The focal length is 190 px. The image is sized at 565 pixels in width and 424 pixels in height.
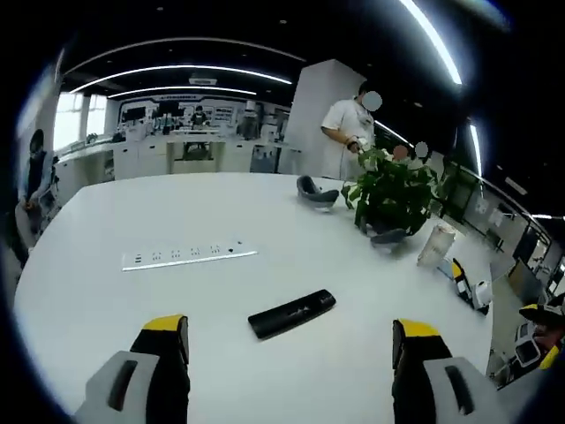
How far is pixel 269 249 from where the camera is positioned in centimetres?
40.9

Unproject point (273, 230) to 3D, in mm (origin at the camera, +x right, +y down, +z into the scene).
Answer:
(-50, 11, 482)

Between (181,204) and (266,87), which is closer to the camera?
(181,204)

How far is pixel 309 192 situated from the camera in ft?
2.26

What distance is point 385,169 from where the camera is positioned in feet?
1.68

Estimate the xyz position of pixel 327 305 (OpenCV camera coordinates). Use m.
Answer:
(0.057, 0.131, 0.288)

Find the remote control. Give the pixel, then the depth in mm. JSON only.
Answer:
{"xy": [291, 314], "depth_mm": 260}

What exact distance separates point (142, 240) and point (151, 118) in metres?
4.62

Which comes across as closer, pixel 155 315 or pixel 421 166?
pixel 155 315

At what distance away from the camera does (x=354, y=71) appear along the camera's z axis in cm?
191.1

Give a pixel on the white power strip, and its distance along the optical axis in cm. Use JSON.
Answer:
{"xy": [189, 256], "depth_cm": 32.7}

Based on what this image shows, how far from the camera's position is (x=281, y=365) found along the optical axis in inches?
7.61

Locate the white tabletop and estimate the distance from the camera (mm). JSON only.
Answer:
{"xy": [265, 221], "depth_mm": 517}

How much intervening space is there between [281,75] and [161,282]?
14.840 ft

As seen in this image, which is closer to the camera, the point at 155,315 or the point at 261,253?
the point at 155,315

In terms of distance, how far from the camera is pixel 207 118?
3.65 meters

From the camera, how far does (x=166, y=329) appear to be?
0.240 feet

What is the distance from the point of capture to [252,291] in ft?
0.97

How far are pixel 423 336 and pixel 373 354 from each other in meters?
0.22

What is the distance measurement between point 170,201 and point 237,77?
4752mm
